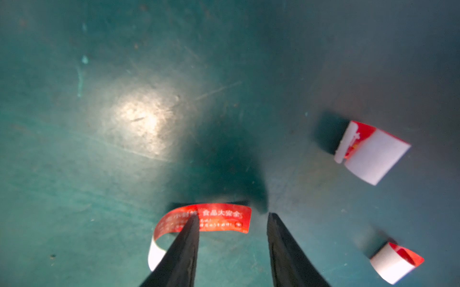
Q1. How much distance separates the camera from the pale red label at pixel 221,216 in centimeters? Return JSON.
A1. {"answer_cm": 9}

Q2. Is the gripper lined up with the pale red label at pixel 221,216 to within 2 centimeters? Return JSON.
A2. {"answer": true}

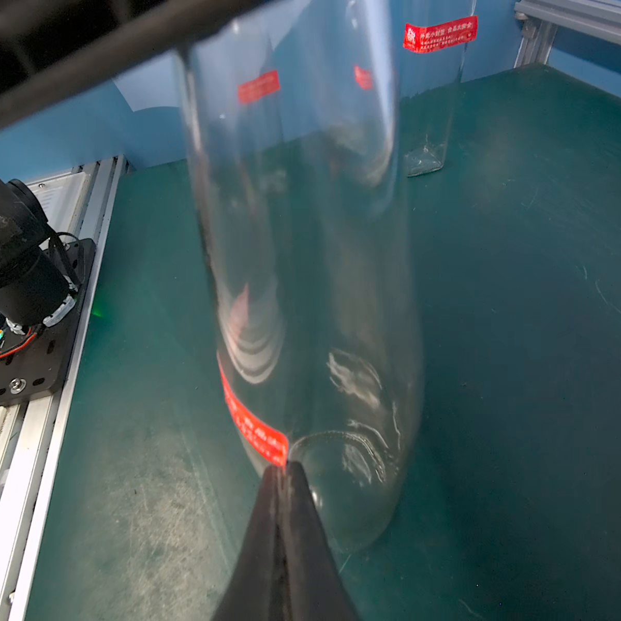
Q3. How much distance separates the camera from the red paper label at pixel 436,37 in centimeters? Return JSON.
A3. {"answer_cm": 33}

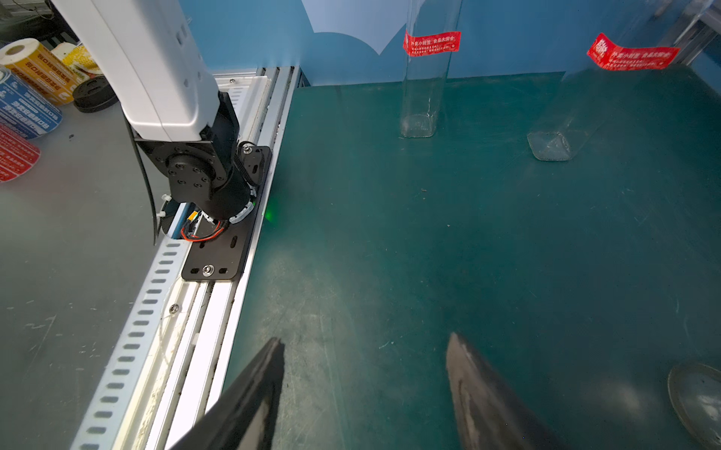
Q4. How much distance separates the camera from the red label at pixel 441,42 in centimeters? Return JSON.
A4. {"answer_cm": 29}

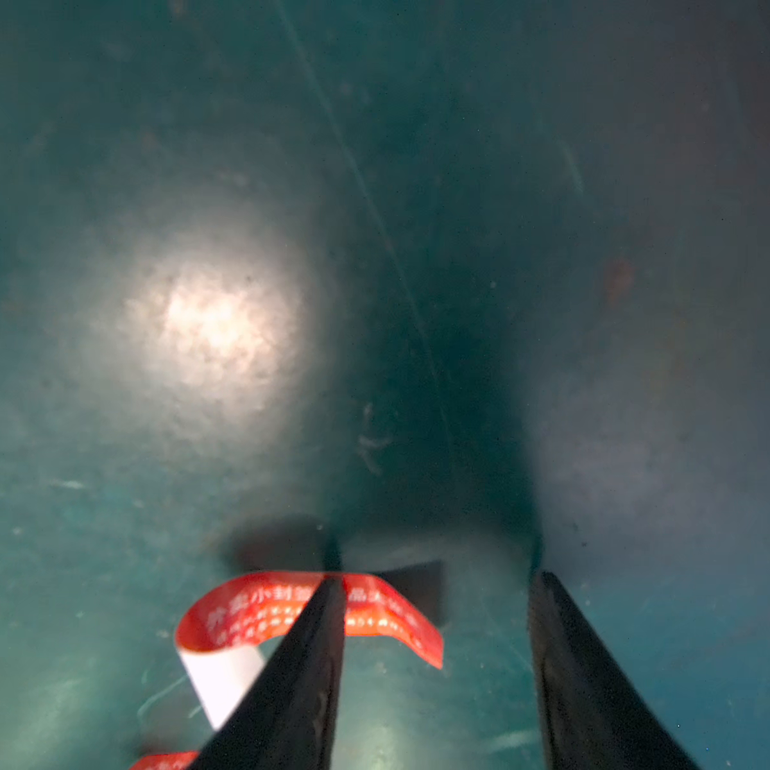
Q5. How much distance separates the camera from the curled red label at pixel 251,611 in centimeters? Return JSON.
A5. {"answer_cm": 9}

